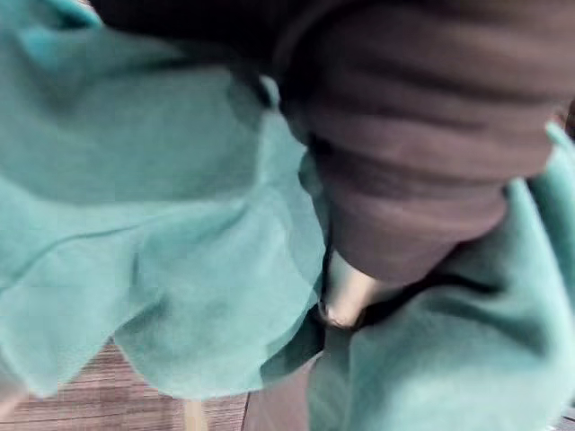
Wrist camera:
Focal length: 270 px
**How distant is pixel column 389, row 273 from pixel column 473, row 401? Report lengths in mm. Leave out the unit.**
36

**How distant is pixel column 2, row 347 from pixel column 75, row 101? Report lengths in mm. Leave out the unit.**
64

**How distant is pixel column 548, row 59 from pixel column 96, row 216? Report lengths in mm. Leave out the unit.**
95

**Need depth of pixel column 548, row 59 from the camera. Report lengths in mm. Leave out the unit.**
39

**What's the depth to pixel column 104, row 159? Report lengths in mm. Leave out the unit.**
68

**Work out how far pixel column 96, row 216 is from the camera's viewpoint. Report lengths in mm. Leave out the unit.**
69

